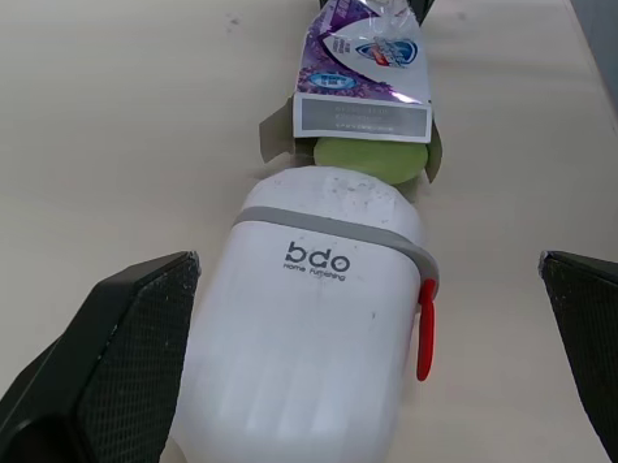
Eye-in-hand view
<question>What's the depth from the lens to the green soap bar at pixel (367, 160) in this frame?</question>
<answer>8.2 inches</answer>
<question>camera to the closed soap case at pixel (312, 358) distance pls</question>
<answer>5.2 inches</answer>
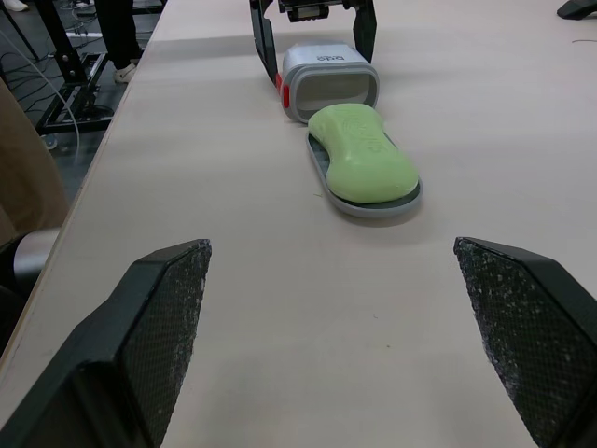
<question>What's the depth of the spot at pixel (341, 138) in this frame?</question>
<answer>8.3 inches</answer>
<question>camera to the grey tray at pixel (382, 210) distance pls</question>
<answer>7.5 inches</answer>
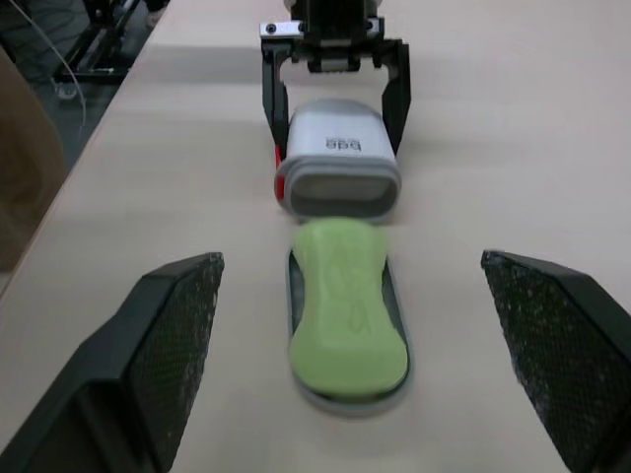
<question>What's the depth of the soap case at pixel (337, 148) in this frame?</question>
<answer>8.3 inches</answer>
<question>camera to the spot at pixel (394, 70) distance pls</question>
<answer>9.5 inches</answer>
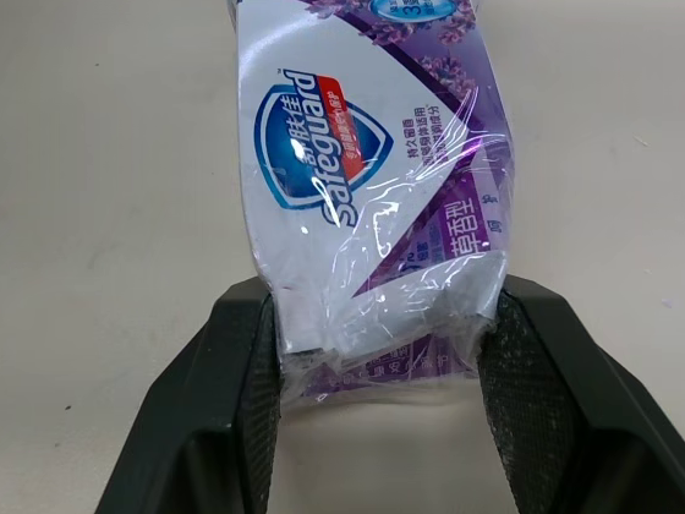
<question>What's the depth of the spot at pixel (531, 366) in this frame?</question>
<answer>2.8 inches</answer>
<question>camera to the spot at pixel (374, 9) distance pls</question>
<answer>4.6 inches</answer>
